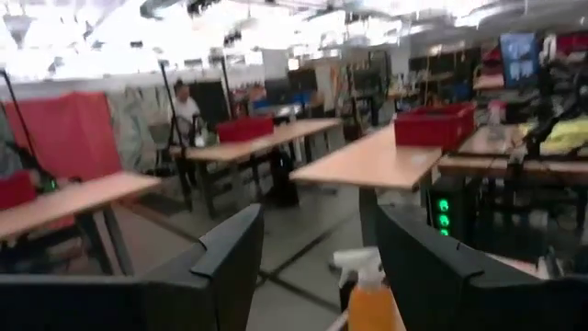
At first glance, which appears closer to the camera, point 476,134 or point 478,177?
point 478,177

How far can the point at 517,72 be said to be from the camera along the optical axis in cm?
280.0

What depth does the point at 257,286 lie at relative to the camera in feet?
7.792

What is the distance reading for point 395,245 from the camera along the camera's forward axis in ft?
0.288

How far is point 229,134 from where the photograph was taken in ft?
10.838

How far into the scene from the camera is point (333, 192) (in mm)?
4146

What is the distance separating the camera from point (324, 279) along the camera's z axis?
234.6cm

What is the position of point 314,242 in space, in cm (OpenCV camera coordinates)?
(17.9, 72.0, 292.5)

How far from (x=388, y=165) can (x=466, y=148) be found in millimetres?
558

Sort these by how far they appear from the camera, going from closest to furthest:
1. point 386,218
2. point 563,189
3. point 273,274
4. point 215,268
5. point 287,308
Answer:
point 215,268 → point 386,218 → point 563,189 → point 287,308 → point 273,274

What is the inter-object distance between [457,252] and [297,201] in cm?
392.7

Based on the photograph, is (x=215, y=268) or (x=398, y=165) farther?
(x=398, y=165)

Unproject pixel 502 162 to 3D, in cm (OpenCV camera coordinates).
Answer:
(112.6, -3.6, 161.4)

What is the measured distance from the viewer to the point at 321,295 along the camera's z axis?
217.4cm

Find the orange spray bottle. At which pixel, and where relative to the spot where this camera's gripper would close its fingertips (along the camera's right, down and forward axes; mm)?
[372, 299], offset (110, 187, 359)

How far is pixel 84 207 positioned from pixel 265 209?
241.2cm

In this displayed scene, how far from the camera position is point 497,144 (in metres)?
1.869

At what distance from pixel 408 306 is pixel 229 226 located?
5.4 centimetres
